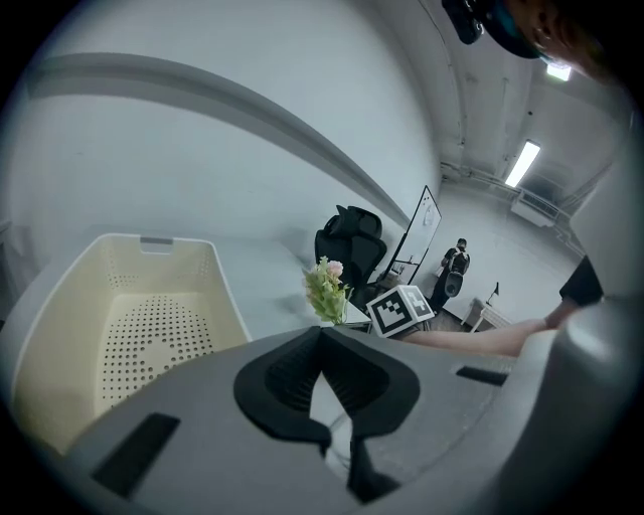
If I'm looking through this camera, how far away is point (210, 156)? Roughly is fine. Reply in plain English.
It's about 23 inches away.

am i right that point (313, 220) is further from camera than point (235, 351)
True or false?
True.

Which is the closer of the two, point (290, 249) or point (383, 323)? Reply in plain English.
Point (383, 323) is the nearer one.

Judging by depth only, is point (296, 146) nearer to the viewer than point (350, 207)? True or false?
True.

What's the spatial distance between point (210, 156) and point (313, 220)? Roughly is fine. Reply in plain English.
Looks like 33 inches.

